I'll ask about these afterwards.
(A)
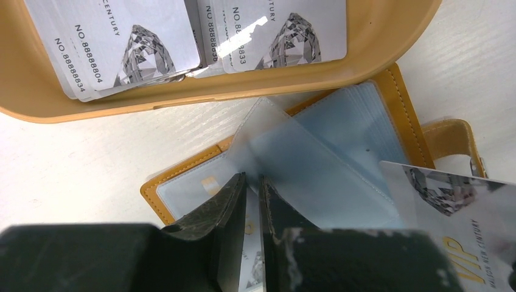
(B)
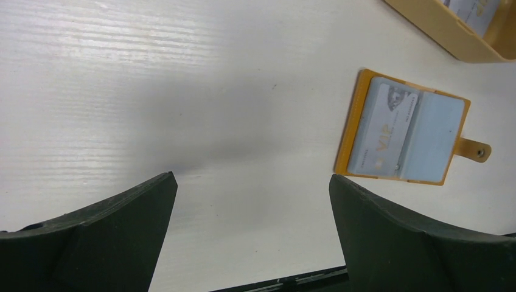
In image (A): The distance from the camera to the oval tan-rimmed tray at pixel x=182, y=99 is 104 mm.
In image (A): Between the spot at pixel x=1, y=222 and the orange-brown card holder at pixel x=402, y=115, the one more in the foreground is the orange-brown card holder at pixel x=402, y=115.
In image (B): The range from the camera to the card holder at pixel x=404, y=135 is 271 mm.
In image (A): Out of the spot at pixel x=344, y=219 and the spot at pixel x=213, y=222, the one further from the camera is the spot at pixel x=344, y=219.
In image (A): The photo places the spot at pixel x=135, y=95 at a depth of 137 mm.
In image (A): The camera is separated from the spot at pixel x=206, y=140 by 154 mm.
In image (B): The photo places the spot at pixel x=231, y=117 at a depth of 218 mm.
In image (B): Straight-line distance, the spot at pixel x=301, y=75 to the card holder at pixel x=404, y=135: 130 mm.
